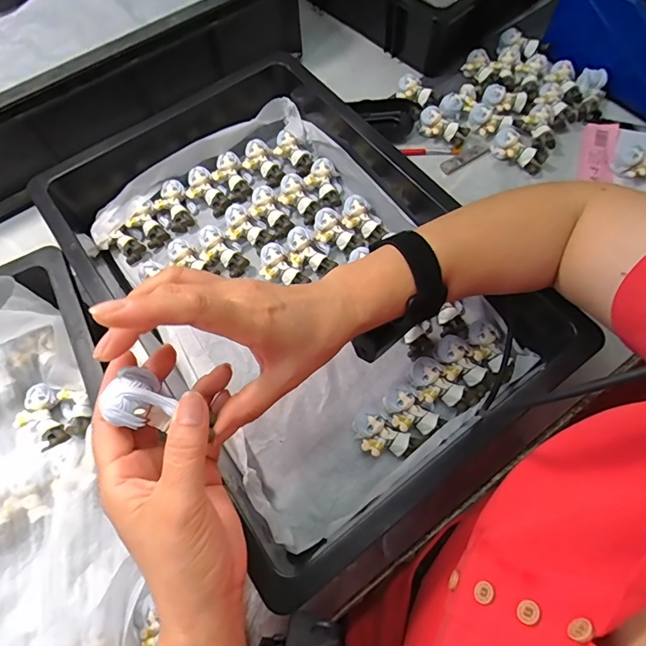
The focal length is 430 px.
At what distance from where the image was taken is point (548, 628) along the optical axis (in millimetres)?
209

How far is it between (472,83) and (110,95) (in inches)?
16.38

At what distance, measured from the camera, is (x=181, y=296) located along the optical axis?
0.21m

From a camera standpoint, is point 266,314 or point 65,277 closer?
point 266,314

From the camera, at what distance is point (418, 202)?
0.45 meters

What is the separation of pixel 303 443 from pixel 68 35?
0.65m

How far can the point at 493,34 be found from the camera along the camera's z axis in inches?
21.42

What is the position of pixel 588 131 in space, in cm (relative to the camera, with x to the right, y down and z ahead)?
(29.3, -21.0, 46.9)

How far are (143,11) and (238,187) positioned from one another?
13.99 inches

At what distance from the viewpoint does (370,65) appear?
564 mm

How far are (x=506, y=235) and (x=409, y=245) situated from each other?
0.219 feet

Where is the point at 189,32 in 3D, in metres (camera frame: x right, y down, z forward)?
(-0.149, -0.325, 0.478)

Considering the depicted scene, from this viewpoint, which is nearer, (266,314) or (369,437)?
(266,314)

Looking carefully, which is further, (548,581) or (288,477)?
(288,477)

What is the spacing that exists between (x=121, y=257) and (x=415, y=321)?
1.102 ft

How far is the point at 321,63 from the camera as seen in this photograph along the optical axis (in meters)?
0.59

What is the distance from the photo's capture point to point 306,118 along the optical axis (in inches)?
19.79

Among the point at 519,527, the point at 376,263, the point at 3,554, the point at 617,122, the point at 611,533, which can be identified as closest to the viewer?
the point at 611,533

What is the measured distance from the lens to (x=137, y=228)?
1.559 feet

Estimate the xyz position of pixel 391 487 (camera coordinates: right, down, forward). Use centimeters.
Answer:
(5.5, 13.2, 34.4)

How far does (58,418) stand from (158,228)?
217 millimetres

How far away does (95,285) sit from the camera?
36.5cm

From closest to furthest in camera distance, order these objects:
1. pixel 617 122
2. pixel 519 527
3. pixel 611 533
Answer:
pixel 611 533
pixel 519 527
pixel 617 122
